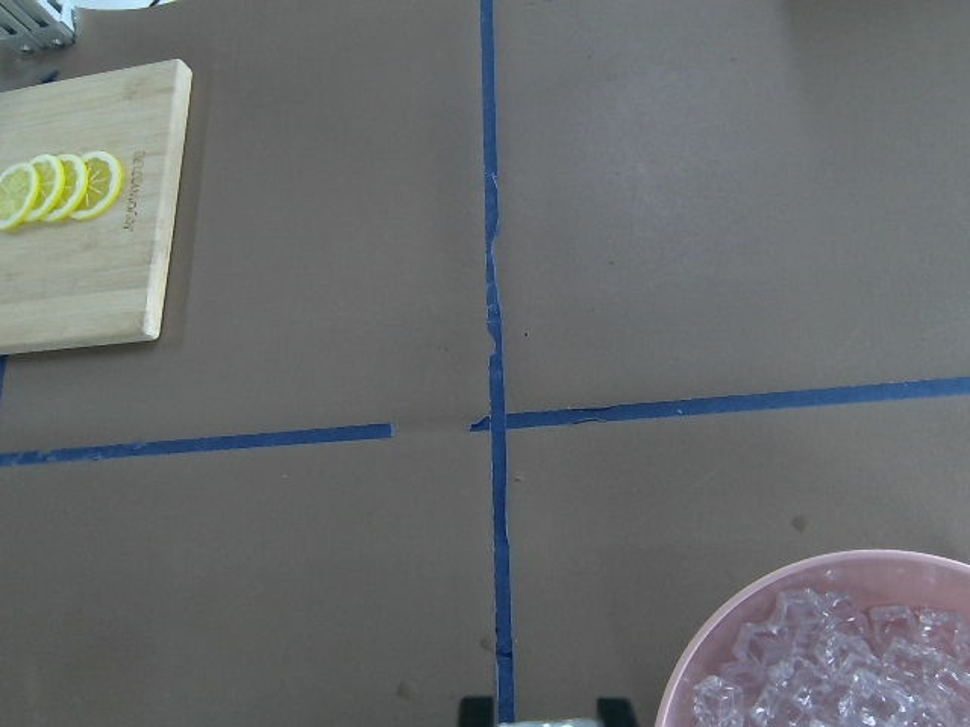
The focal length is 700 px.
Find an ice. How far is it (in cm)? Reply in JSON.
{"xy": [719, 700], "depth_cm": 34.7}
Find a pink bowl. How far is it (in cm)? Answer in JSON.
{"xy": [873, 576], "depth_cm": 32.1}
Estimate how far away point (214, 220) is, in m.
0.55
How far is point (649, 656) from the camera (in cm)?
39.7
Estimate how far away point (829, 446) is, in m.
0.41
